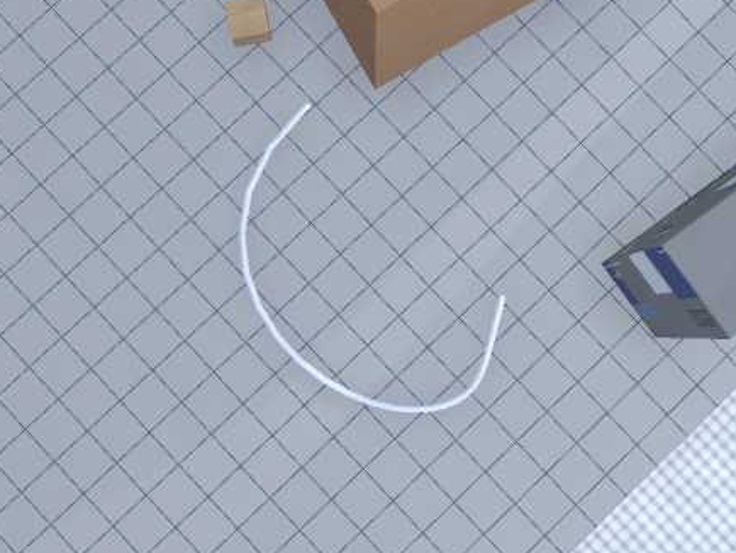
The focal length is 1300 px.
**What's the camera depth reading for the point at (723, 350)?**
90 cm

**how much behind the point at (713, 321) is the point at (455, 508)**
18 cm

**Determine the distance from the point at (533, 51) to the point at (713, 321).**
27 cm

